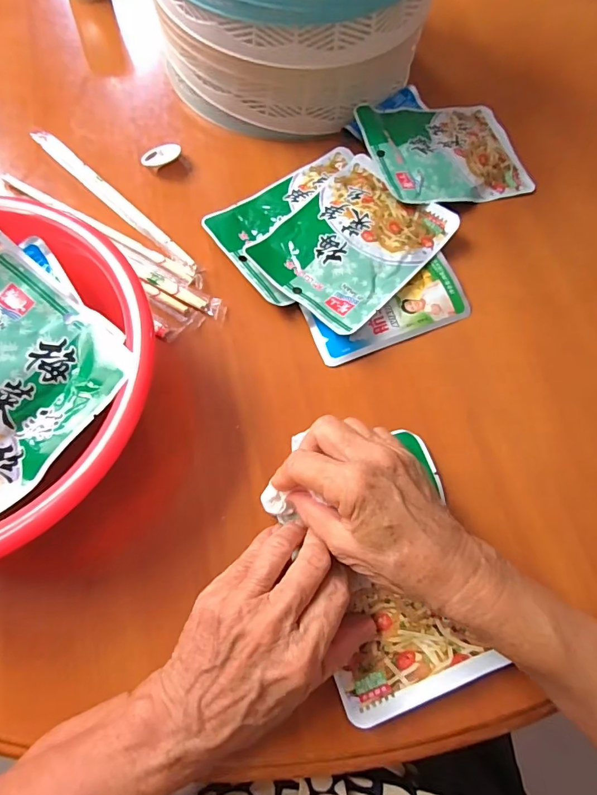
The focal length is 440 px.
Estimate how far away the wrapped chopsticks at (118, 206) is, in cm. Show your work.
Endpoints: (35, 132), (196, 271)
True size ≈ 18.1 cm
Apparent size = sqrt((196 - 35)^2 + (271 - 132)^2) = 213 px
Depth = focal length * true size / apparent size = 440 * 18.1 / 213 = 37.4 cm
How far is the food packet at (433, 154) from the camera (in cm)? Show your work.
Endpoints: (355, 110), (534, 188)
True size ≈ 17.7 cm
Apparent size = sqrt((534 - 355)^2 + (188 - 110)^2) = 195 px
Depth = focal length * true size / apparent size = 440 * 17.7 / 195 = 39.9 cm
